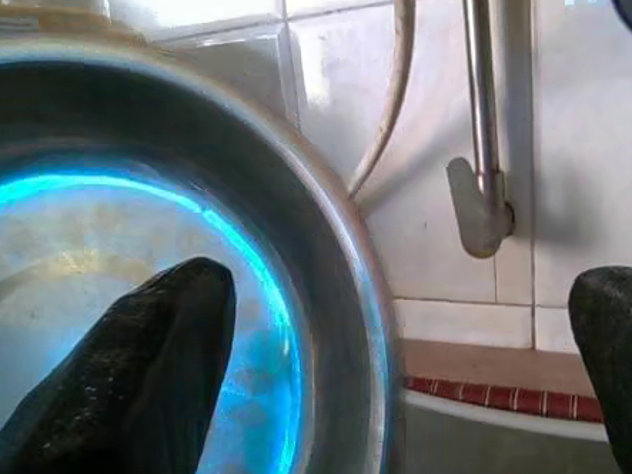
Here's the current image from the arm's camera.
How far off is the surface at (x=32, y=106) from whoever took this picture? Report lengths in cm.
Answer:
13.9 cm.
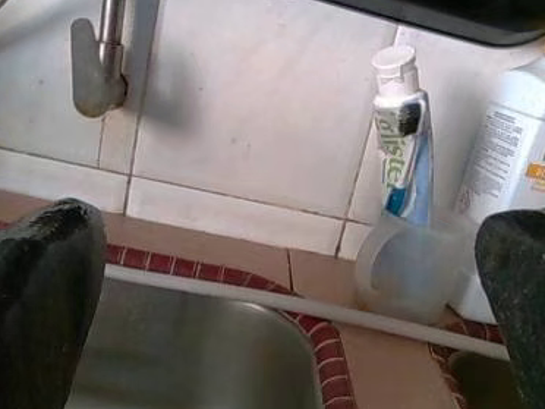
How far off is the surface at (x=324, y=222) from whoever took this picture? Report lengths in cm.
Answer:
52.3 cm.
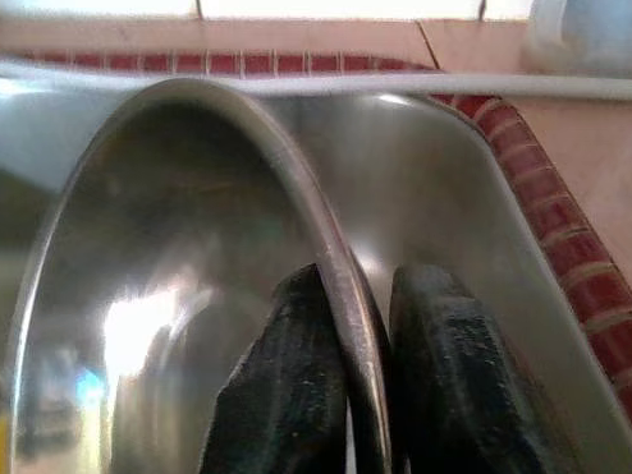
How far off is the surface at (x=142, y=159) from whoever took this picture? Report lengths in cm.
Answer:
14.9 cm.
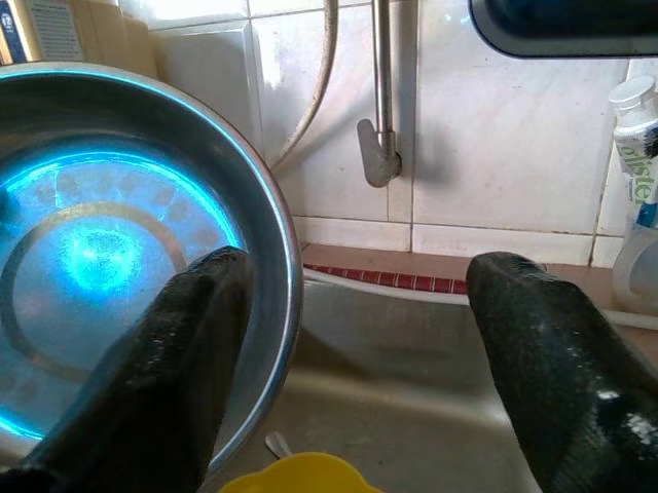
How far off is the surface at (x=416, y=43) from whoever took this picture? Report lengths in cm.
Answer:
42.6 cm.
